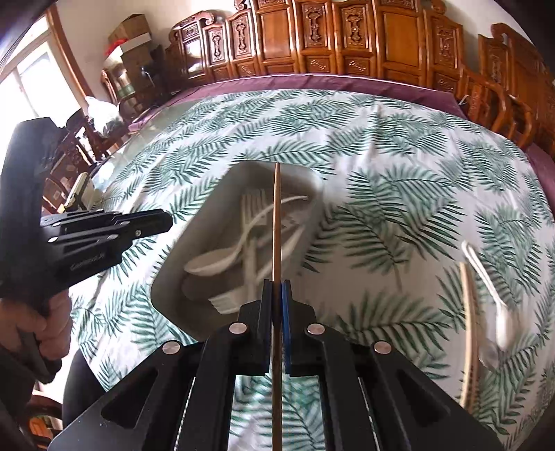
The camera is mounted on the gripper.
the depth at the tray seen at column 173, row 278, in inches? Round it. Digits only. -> 8
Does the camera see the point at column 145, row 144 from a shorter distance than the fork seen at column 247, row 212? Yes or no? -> No
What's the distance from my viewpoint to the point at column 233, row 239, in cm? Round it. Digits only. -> 26
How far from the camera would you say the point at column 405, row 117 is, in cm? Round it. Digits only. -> 36
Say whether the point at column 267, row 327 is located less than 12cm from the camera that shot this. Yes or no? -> Yes
